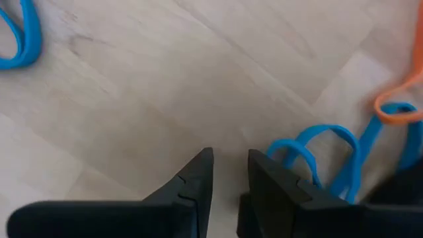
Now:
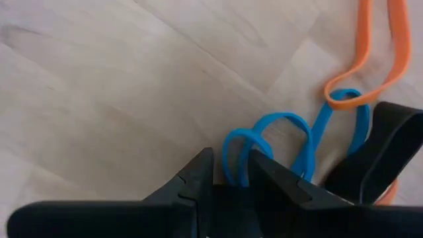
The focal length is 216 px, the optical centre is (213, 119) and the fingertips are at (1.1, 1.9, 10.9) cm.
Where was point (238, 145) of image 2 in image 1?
[281, 155]
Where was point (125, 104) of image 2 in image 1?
[169, 108]
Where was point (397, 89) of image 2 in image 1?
out of view
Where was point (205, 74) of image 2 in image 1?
[251, 83]
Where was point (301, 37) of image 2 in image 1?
[351, 49]
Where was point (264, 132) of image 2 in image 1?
[309, 144]
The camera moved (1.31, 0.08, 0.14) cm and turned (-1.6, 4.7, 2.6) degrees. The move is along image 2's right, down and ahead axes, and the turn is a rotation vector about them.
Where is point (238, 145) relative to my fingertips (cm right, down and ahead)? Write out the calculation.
In image 1: (281, 155)
Lens distortion: small
Without the rotation = (281, 155) rotated by (1.6, -4.7, -2.6) degrees = (263, 145)
Parallax in x = 263 - 238 = 25 px
Pixels from centre = 263 - 213 = 50 px
Depth = (focal length · move right - pixels from centre · move ahead) / parallax = (216 · 1.31 - 50 · 0.14) / 25 = (282.96 - 7) / 25 = 275.96 / 25 = 11.0 cm
Right of the camera = (x - centre x) · depth / focal length = (238 - 213) · 11.0 / 216 = 1.3 cm
Down from the camera = (y - centre y) · depth / focal length = (145 - 119) · 11.0 / 216 = 1.3 cm
Offset = (right, down, depth) - fingertips = (1.3, 1.3, 11.0) - (1.1, 1.9, 10.9) = (0.2, -0.6, 0.1) cm
If I closed now, would that point be between the fingertips? yes
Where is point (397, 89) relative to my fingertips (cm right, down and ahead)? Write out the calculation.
In image 1: out of view, so can't triangulate
Depth ≈ 11.3 cm
Right of the camera ≈ 9.8 cm
Down from the camera ≈ -1.6 cm
Offset = (right, down, depth) - fingertips = (9.8, -1.6, 11.3) - (1.1, 1.9, 10.9) = (8.7, -3.5, 0.4) cm
If I closed now, would that point be between the fingertips? no
